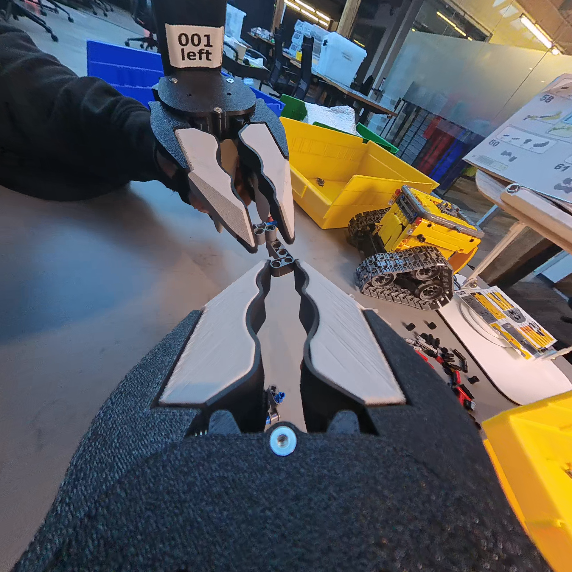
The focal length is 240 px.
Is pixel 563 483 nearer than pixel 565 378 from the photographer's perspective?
Yes

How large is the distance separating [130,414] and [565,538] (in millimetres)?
254

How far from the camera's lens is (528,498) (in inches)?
6.52

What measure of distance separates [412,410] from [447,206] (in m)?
0.347

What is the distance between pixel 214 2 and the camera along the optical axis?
0.151 metres

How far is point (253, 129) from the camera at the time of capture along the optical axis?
0.180 metres

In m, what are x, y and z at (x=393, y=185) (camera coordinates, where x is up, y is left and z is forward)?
(0.169, -0.182, 0.403)

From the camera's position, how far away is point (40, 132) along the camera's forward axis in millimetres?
236

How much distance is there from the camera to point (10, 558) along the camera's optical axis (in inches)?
4.17

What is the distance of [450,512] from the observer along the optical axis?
0.042 meters

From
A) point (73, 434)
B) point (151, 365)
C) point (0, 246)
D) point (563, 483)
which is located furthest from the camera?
point (563, 483)

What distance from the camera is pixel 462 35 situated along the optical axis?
13.005 ft

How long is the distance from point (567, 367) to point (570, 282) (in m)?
3.667

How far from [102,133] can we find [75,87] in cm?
4.0

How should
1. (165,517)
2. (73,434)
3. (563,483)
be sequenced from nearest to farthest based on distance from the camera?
(165,517) → (73,434) → (563,483)

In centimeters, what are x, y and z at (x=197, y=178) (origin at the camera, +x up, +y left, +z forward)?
(6.8, 5.6, 15.2)

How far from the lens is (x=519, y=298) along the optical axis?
2.266 meters

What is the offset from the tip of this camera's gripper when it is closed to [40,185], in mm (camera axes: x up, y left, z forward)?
(89, 254, 96)

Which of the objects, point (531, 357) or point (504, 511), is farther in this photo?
point (531, 357)

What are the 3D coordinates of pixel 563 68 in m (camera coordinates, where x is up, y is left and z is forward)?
(2.634, -3.358, 2.900)

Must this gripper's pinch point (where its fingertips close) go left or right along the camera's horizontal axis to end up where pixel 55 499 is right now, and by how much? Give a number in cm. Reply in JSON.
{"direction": "left", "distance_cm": 11.4}

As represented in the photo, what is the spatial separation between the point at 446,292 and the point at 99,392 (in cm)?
39.3

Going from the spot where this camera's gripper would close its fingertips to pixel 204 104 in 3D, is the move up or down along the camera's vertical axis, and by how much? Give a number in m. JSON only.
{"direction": "up", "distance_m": 0.118}

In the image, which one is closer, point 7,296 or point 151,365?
point 151,365

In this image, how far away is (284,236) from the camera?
159mm

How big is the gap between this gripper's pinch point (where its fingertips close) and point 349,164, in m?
0.557

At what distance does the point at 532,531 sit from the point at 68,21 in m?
5.979
